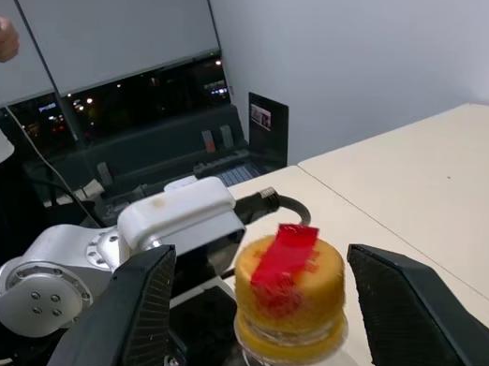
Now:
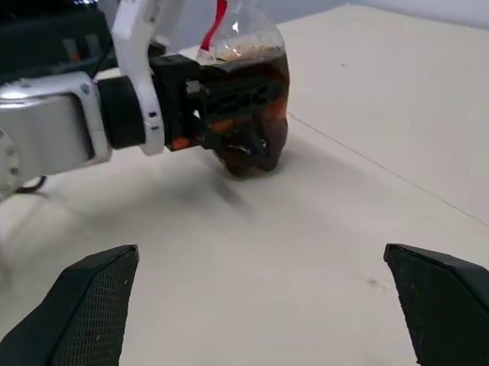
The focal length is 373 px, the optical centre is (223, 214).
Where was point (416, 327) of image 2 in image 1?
on the gripper
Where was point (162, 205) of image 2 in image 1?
hidden
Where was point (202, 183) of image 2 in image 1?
hidden
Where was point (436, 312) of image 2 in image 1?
on the gripper
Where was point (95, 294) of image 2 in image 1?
on the gripper
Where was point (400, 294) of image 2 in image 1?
on the gripper
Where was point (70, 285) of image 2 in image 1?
on the gripper
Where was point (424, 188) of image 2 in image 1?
out of view
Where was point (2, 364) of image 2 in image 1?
on the gripper
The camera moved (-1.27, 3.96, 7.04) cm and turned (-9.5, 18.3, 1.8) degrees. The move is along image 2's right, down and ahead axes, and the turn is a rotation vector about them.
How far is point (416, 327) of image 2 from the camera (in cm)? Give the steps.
Match in image 1: it moves with the camera, so can't triangulate
Depth ≈ 8.8 cm
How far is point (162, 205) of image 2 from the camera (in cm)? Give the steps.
Match in image 1: hidden, so can't triangulate
Depth ≈ 32.9 cm
